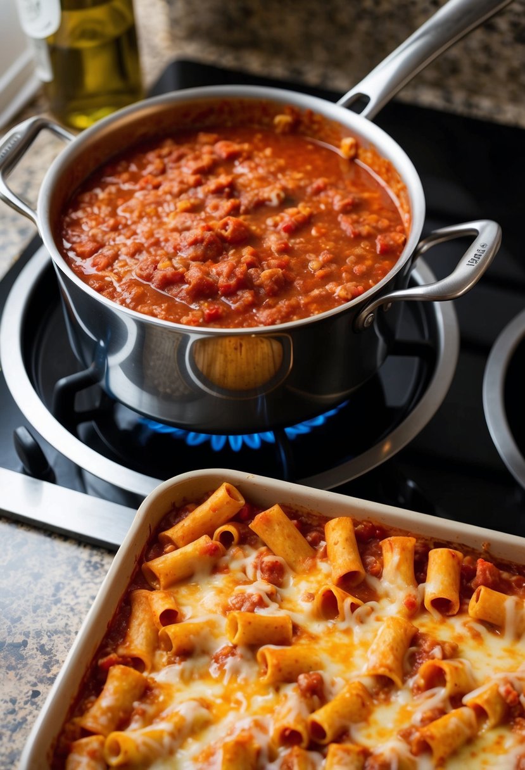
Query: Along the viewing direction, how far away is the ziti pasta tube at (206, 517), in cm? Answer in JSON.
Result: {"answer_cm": 63.9}
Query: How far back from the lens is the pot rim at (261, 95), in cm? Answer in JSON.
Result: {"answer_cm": 80.9}
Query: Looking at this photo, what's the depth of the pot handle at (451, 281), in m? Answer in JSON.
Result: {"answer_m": 0.661}
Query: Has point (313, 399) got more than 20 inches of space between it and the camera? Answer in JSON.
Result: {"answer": true}
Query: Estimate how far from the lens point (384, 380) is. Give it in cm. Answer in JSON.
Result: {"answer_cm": 78.6}
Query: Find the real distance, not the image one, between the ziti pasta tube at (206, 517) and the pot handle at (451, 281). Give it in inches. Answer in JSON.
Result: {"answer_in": 6.8}
